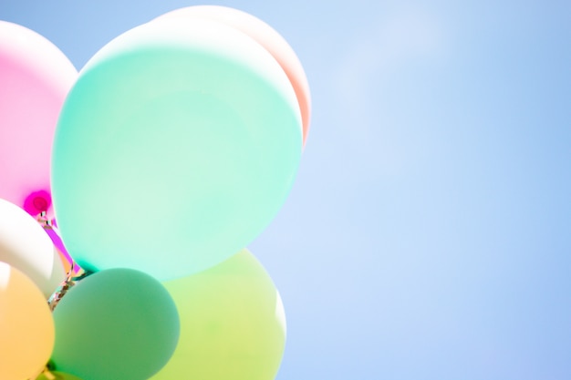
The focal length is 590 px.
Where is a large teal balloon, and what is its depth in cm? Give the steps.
Position in the image: (174, 149)
Edge pixels: (81, 264), (256, 44)
Span in the image = √((256 − 81)² + (264 − 44)²) = 281 px
Physical span ≈ 29.0 cm
Depth = focal length × physical span ÷ span in the image = 590 × 29.0 ÷ 281 = 60.9 cm
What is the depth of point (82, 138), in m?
0.596
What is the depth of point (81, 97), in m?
0.601
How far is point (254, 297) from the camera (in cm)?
71.1
